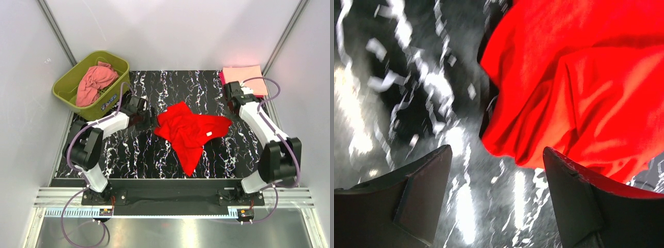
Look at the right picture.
How far would my fingertips travel in a straight line to get to the red t-shirt seen at <576, 78>? 9 cm
